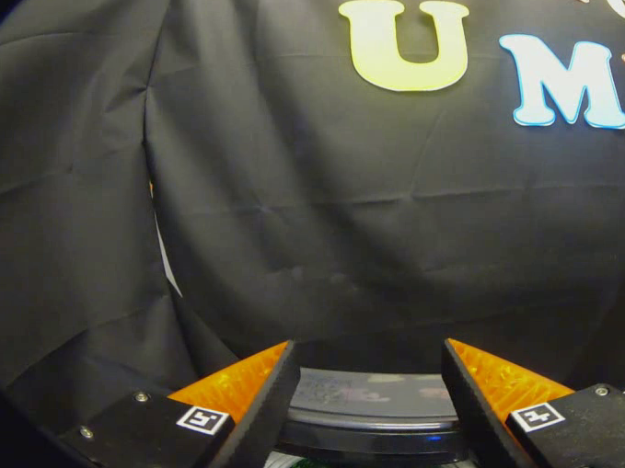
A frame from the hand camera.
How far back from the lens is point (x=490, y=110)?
0.55 m
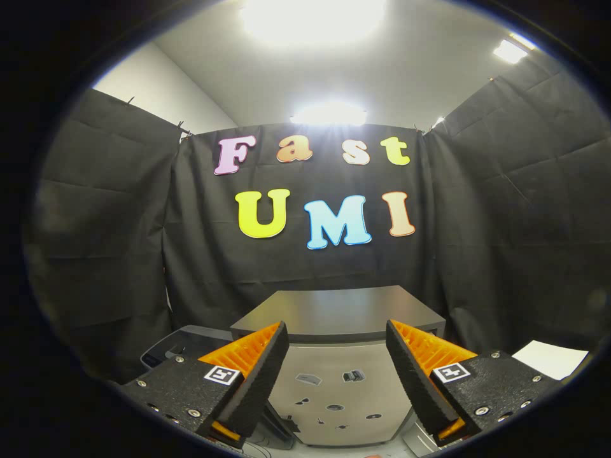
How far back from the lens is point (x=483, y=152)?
0.68 m
